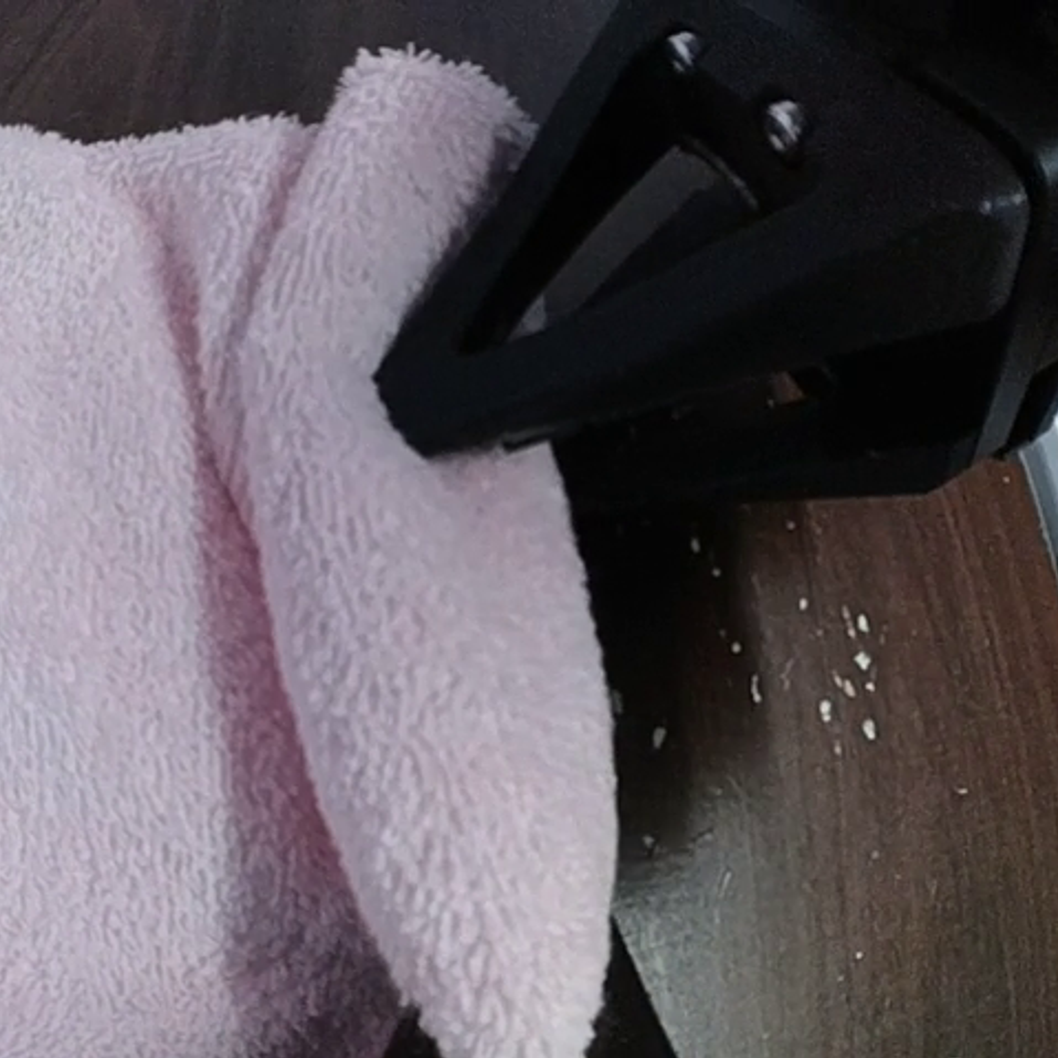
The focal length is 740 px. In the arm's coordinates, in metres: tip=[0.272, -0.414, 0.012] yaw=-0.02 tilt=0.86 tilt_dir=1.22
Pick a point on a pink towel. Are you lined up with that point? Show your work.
Pink towel: pixel (206, 727)
Spot straight below the gripper: (522, 934)
Offset right in the image ≈ -0.045 m
Offset up in the image ≈ 0.026 m
Image right, in the arm's axes = (cos(yaw), sin(yaw)) = (cos(-0.02), sin(-0.02)) = (1.000, -0.020)
Image up, in the arm's axes = (-sin(yaw), cos(yaw)) = (0.020, 1.000)
Move = offset right · image right + offset up · image up = -0.045 · (1.000, -0.020) + 0.026 · (0.020, 1.000) = (-0.044, 0.027) m
New position = tip + move = (0.272, -0.414) + (-0.044, 0.027) = (0.228, -0.387) m
Length of the move = √((-0.044)² + 0.027²) = 0.052 m
Lined up (within 0.02 m)? 0.052 ≥ 0.02, so no
